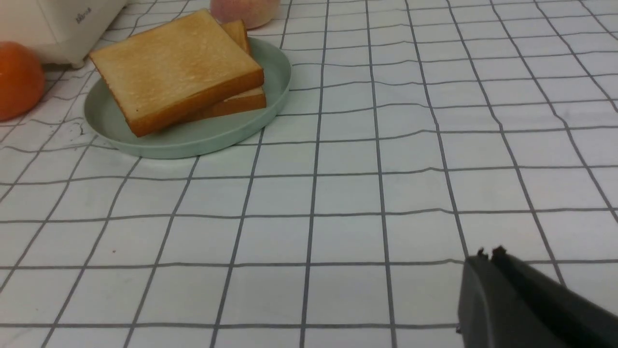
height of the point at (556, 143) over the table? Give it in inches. 0.0
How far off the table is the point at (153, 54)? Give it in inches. 1.7
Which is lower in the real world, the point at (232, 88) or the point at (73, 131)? point at (73, 131)
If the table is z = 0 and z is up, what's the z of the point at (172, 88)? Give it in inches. 1.4
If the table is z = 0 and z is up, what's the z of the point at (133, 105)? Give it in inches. 1.3
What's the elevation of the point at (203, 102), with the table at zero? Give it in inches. 1.0
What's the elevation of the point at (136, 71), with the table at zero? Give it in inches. 1.6
